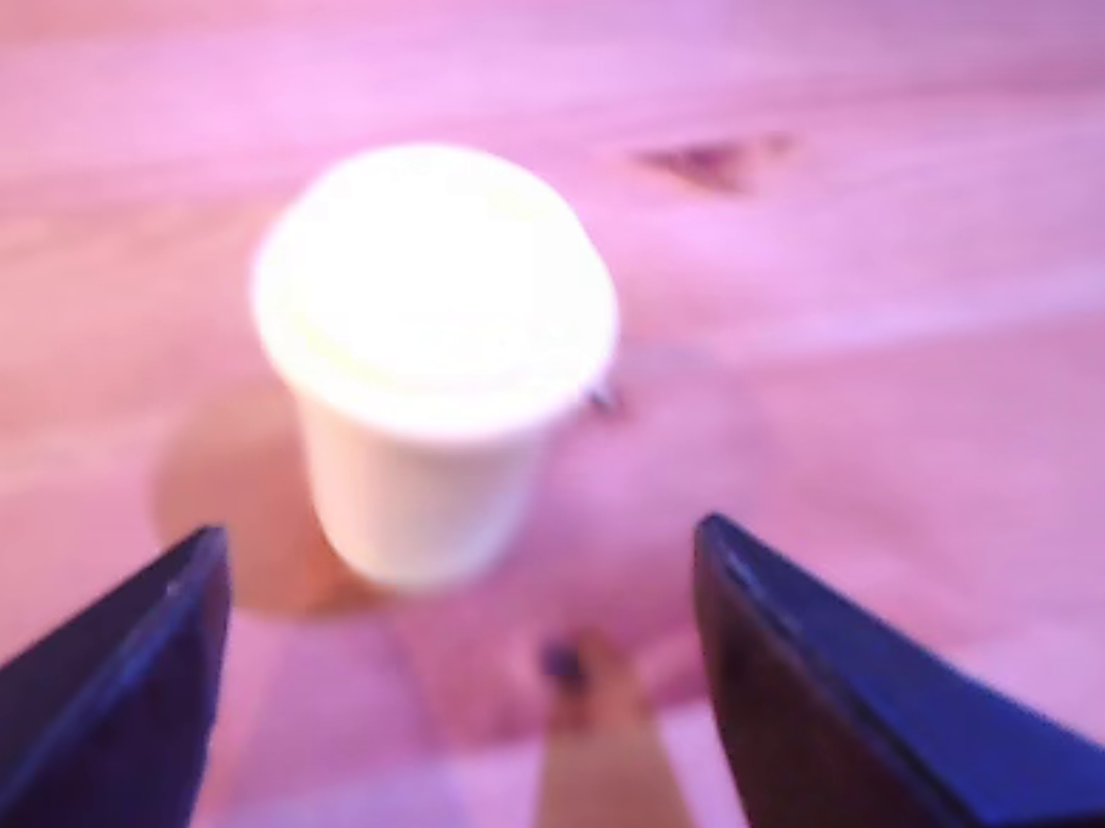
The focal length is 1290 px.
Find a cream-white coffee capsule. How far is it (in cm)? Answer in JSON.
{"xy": [432, 338], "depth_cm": 12.7}
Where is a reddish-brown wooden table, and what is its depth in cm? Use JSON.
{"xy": [961, 154], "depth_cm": 22.1}
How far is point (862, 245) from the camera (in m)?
0.20
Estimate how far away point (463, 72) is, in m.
0.23
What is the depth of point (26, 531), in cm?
15.8
